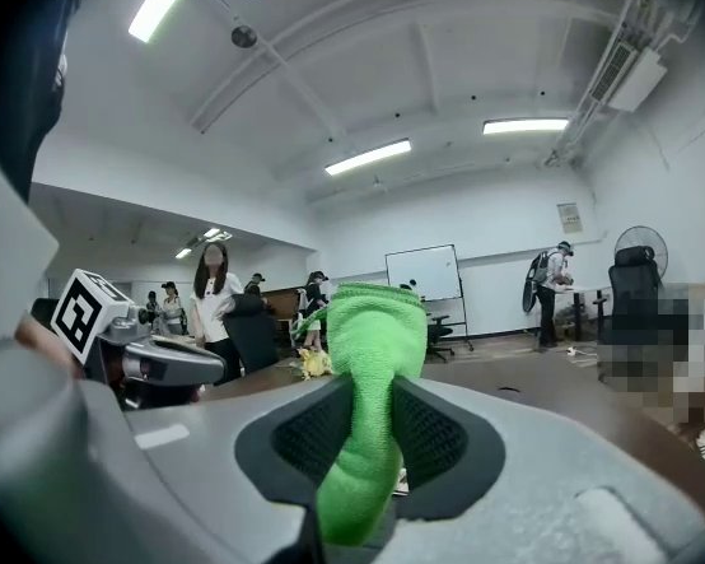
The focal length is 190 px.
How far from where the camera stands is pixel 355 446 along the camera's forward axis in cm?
9.3

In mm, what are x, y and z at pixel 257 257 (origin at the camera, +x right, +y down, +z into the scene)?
(-2630, -660, 5091)

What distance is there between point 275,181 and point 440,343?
4045mm

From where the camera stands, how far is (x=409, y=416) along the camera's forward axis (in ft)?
0.272

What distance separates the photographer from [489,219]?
2722 millimetres

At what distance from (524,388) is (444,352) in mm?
2587

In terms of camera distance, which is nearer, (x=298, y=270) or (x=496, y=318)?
(x=496, y=318)

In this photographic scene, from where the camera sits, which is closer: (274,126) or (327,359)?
(327,359)

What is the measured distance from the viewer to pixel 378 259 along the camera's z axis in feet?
11.982

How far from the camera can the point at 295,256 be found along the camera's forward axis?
448.6cm

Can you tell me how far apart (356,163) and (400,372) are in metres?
2.732

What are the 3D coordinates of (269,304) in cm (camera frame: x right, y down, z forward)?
(-220.9, 60.3, 492.4)

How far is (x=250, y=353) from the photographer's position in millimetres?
1305

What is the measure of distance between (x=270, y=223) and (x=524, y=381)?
3.414m

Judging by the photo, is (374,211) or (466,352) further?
(374,211)

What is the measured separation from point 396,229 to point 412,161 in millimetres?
1274

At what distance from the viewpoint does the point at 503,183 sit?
8.439 ft

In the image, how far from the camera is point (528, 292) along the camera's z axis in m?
2.059

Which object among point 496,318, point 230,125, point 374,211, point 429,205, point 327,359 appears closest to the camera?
point 327,359

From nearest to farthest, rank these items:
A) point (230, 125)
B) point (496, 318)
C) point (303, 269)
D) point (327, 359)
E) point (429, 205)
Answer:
point (327, 359)
point (230, 125)
point (496, 318)
point (429, 205)
point (303, 269)

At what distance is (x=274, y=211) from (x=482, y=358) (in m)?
3.857

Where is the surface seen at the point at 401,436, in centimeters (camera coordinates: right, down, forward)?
(2.5, 8.6, 8.8)

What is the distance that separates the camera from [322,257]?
4153 mm
